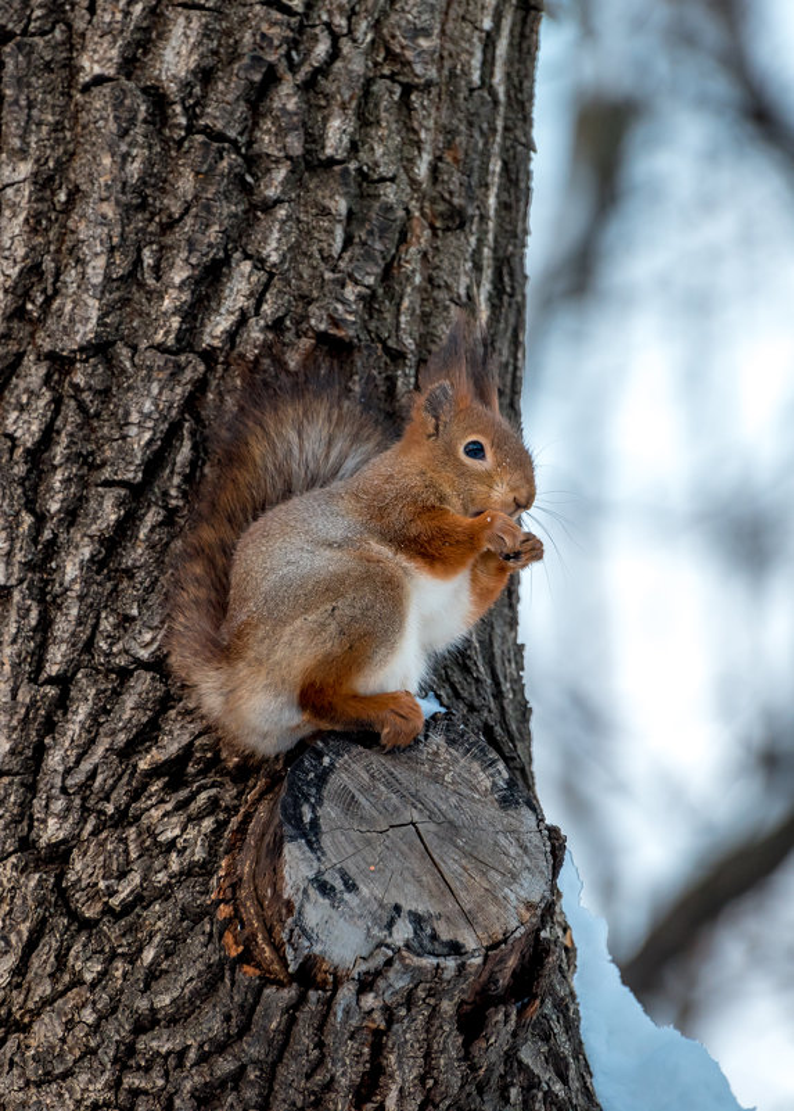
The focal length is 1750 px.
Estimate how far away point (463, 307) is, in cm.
76.8
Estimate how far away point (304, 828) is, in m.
0.606
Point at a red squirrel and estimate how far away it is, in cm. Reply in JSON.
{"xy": [348, 555], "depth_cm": 69.0}
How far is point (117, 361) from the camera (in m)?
0.686
